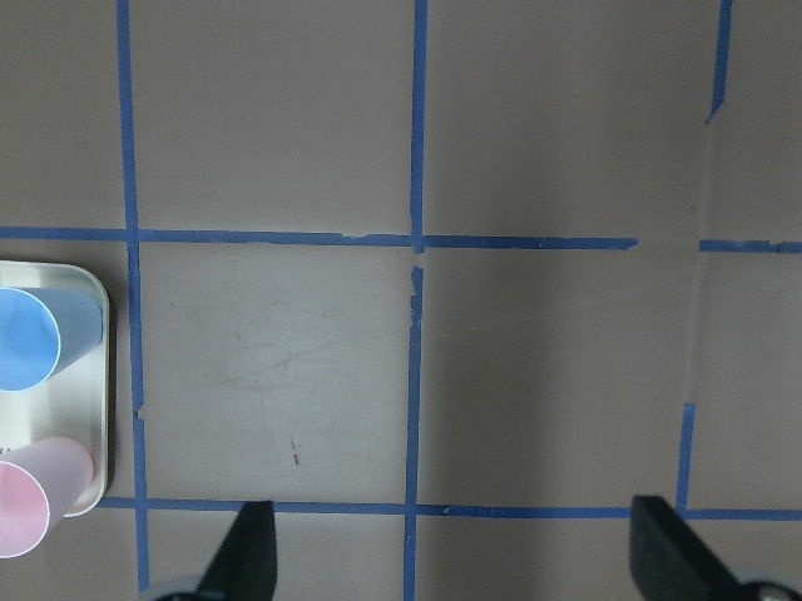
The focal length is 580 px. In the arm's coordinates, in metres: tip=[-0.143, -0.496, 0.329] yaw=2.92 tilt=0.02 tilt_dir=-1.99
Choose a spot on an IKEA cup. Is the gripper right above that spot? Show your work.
IKEA cup: pixel (38, 334)
Spot straight below the gripper: (420, 334)
Gap right in the image ≈ -0.314 m
Gap up in the image ≈ 0.010 m
Image right, in the arm's axes = (cos(yaw), sin(yaw)) = (cos(2.92), sin(2.92)) = (-0.976, 0.220)
Image up, in the arm's axes = (-sin(yaw), cos(yaw)) = (-0.220, -0.976)
Move = gap right × image right + gap up × image up = -0.314 × (-0.976, 0.220) + 0.010 × (-0.220, -0.976) = (0.304, -0.079) m
Goal = tip + move = (-0.143, -0.496) + (0.304, -0.079) = (0.161, -0.575) m
Distance to move = √(0.304² + (-0.079)²) = 0.314 m
Lined up (within 0.02 m)? 0.314 ≥ 0.02, so no
